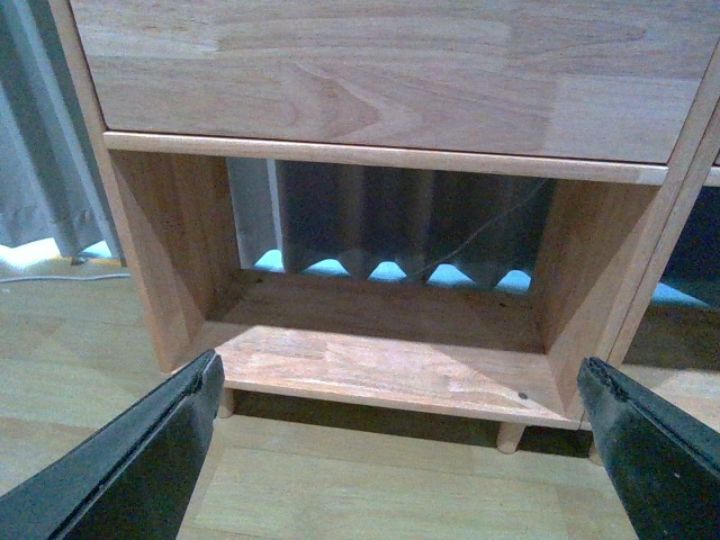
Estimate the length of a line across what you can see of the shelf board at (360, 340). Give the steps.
Physical span ≈ 53.2 cm
Endpoints: (207, 322), (547, 363)
Span in the image = √((547 - 207)² + (363 - 322)²) = 342 px
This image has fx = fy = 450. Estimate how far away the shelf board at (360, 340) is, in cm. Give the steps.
Depth = focal length · physical span / span in the image = 450 · 53.2 / 342 = 70.0 cm
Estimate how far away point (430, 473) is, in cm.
66.8
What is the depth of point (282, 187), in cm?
85.9
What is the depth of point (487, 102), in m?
0.396
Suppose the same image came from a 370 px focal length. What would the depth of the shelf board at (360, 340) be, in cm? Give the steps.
Depth = focal length · physical span / span in the image = 370 · 53.2 / 342 = 57.6 cm
